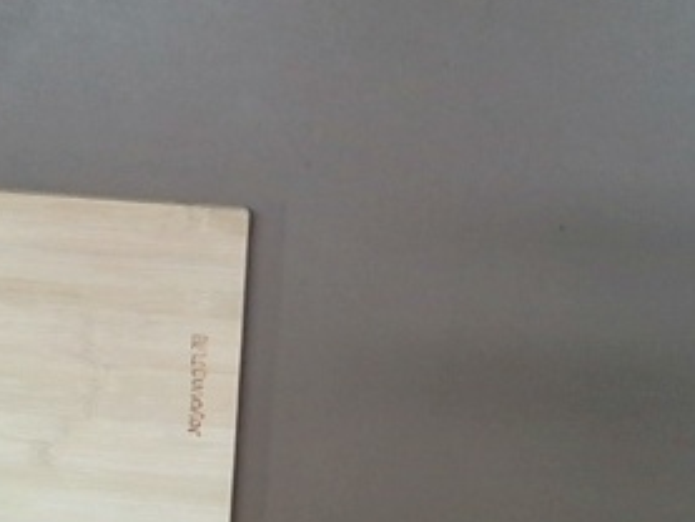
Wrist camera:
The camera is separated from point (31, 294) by 62.2 centimeters.
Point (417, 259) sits 63.9 centimeters from the camera.
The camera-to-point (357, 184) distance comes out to 62.9 centimeters.
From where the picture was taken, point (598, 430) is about 66.3 centimeters away.
